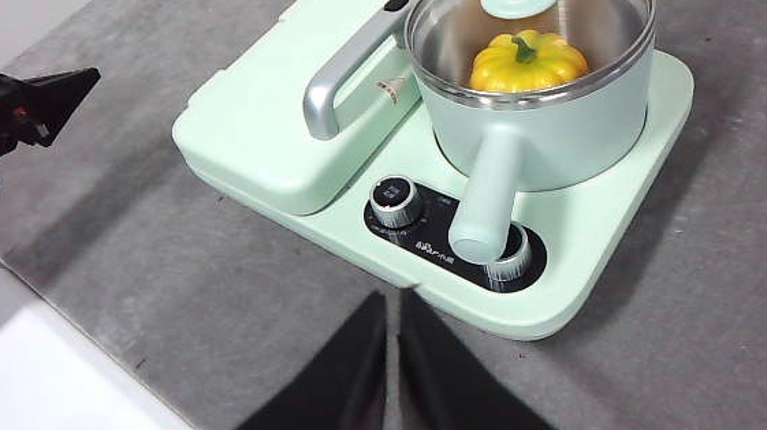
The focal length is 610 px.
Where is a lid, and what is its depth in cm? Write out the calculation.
Location: (532, 7)
Edges: (408, 46), (653, 2)
Span in pixels = sqrt((653 - 408)^2 + (46 - 2)^2) = 249 px
Physical span ≈ 15.2 cm
Distance = focal length * physical span / span in pixels = 610 * 15.2 / 249 = 37.2 cm
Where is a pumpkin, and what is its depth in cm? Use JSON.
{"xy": [529, 63], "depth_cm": 41.9}
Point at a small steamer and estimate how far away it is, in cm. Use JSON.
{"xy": [543, 118], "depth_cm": 36.1}
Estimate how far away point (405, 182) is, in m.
0.421
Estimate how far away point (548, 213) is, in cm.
40.2
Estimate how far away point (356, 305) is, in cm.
45.6
